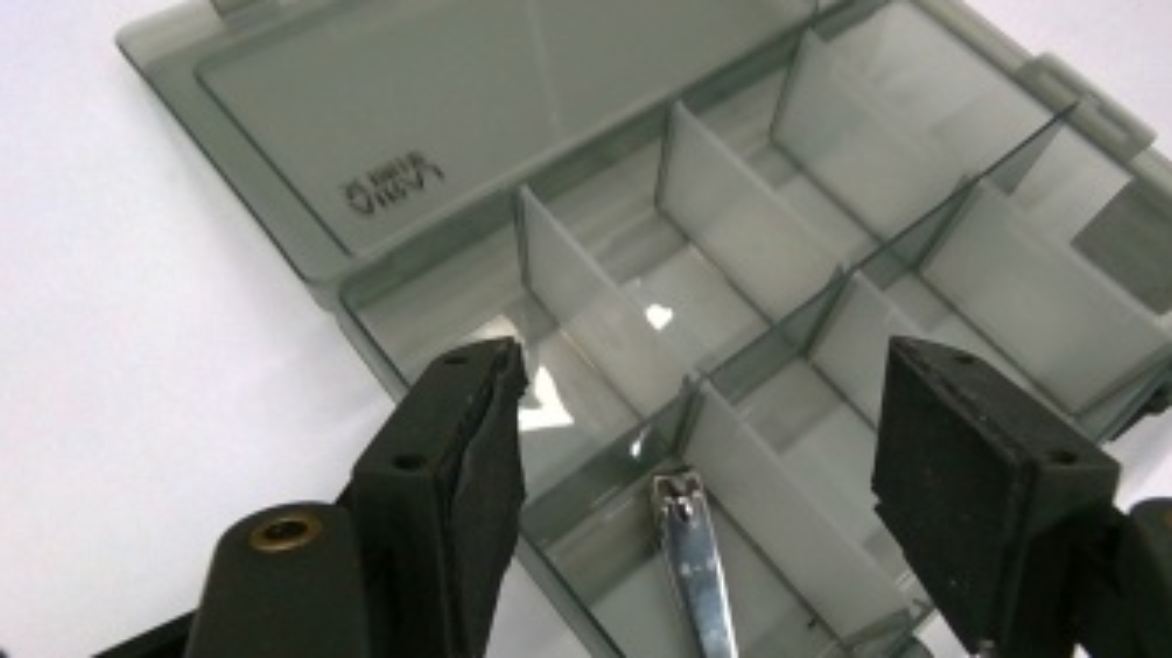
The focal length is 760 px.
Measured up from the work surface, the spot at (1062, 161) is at 25 mm.
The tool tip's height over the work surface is 77 mm.
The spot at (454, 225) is 35 mm above the work surface.
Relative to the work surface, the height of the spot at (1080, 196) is 19 mm.
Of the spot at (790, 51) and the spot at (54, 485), the spot at (54, 485) is lower.
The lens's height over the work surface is 180 mm.
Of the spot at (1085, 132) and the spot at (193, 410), the spot at (193, 410) is lower.
